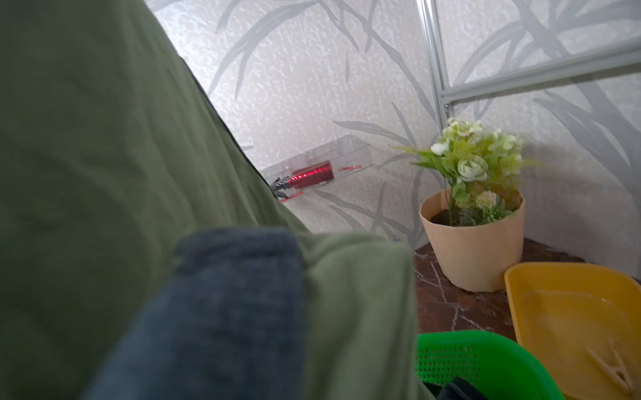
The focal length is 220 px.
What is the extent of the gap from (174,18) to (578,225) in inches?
39.66

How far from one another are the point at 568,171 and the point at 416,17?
1.685ft

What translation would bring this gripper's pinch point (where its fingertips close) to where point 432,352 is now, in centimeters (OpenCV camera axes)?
(19.7, 18.2, 27.6)

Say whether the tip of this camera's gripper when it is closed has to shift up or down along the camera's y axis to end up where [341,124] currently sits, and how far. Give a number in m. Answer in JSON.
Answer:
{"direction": "up", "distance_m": 0.260}

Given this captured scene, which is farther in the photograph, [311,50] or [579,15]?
[311,50]

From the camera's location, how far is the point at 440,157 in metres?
0.518

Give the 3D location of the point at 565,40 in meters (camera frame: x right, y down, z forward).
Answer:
(0.455, -0.270, 0.405)

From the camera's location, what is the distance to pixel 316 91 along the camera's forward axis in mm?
620

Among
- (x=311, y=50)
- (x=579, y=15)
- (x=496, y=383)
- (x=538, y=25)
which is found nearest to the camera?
(x=496, y=383)

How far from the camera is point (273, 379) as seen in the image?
0.228ft

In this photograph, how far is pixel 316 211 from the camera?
0.701 meters

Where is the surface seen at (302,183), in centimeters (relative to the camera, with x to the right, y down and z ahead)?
(-2.8, -4.3, 57.5)

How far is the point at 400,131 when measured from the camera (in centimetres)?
69.8

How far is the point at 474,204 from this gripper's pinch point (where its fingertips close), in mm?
529

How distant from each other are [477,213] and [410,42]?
0.481 metres

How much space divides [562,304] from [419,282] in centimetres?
25.9

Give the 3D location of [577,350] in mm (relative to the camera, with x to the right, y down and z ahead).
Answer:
(427, 224, 363)

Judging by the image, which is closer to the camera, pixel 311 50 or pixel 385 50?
pixel 311 50

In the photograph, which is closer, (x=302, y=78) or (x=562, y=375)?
(x=562, y=375)

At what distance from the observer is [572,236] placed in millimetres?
517

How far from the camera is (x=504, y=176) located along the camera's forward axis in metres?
0.457

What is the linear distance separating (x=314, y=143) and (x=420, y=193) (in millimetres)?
396

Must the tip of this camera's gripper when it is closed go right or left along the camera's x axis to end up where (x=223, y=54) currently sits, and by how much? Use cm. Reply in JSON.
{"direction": "left", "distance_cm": 22.1}

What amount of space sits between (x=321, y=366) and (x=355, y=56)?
0.699 metres

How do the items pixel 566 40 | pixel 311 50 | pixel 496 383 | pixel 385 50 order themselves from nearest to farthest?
pixel 496 383 → pixel 566 40 → pixel 311 50 → pixel 385 50

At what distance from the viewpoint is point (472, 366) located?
35.7cm

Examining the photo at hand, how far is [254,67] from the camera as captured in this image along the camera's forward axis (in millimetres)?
573
